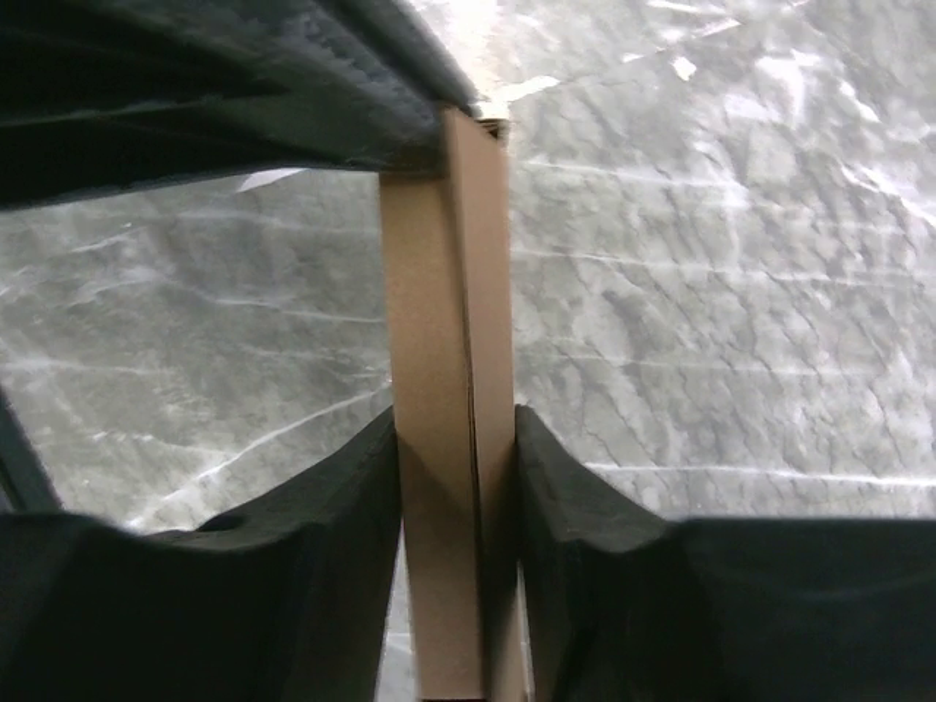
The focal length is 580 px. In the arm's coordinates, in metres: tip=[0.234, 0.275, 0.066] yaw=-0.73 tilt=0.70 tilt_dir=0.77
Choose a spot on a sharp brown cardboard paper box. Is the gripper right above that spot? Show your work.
Sharp brown cardboard paper box: at (446, 240)
Spot straight below the gripper: (458, 418)
Offset right in the picture ≈ -0.002 m
Offset up in the picture ≈ 0.045 m
Picture right, in the arm's axes = (cos(yaw), sin(yaw)) = (cos(-0.73), sin(-0.73)) = (0.745, -0.667)
Picture up, in the arm's axes = (-sin(yaw), cos(yaw)) = (0.667, 0.745)
Move = offset right × picture right + offset up × picture up = -0.002 × (0.745, -0.667) + 0.045 × (0.667, 0.745) = (0.029, 0.035) m
New position = tip + move = (0.234, 0.275) + (0.029, 0.035) = (0.263, 0.310) m
Distance to move = √(0.029² + 0.035²) = 0.045 m
Lined up (within 0.02 m)? 0.045 ≥ 0.02, so no
